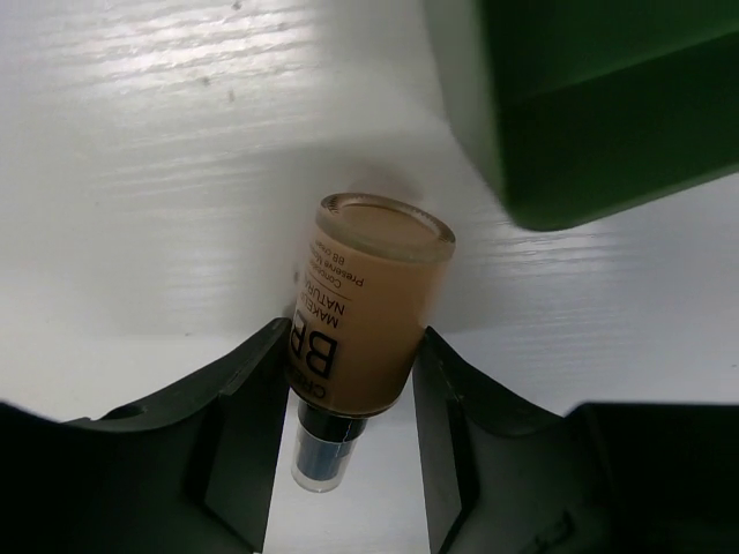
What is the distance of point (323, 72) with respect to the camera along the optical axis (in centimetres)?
11.6

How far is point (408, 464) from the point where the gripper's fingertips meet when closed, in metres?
0.072

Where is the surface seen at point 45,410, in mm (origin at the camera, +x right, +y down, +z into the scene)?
(-122, 49, 169)

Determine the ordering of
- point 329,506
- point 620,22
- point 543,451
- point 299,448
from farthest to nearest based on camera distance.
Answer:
point 329,506, point 299,448, point 620,22, point 543,451

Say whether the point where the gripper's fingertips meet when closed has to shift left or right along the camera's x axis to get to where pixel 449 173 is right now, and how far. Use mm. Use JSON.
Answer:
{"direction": "right", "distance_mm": 29}

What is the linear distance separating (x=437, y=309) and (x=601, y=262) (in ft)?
0.176

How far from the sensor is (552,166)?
0.081 m

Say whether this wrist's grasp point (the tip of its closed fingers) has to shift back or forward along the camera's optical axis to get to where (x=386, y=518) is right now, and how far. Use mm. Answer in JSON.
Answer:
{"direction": "forward", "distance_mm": 52}

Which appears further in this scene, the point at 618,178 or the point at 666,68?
the point at 666,68

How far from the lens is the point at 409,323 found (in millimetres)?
118

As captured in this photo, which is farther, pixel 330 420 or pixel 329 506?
pixel 329 506

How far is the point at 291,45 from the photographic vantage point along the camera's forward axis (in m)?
0.113

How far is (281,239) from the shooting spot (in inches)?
5.42

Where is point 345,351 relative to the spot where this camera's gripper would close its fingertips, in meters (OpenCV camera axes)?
(0.000, 0.001, -0.032)

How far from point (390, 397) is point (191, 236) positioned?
7.6 cm

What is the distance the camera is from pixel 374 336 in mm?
115

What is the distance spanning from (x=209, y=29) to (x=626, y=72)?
10.5 cm

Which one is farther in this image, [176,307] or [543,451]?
[176,307]

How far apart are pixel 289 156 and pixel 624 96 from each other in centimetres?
8.5

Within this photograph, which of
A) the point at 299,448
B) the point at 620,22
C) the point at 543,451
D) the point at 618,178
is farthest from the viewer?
the point at 299,448

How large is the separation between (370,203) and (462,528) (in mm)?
82

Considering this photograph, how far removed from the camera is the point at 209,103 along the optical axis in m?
0.119

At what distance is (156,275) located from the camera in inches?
5.62

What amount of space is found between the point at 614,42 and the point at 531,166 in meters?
0.058

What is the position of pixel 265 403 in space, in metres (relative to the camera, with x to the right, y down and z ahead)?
(-0.026, 0.030, 0.113)

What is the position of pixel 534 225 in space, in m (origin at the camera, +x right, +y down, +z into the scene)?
(0.025, -0.008, 0.068)

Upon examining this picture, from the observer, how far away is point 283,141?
0.407 feet
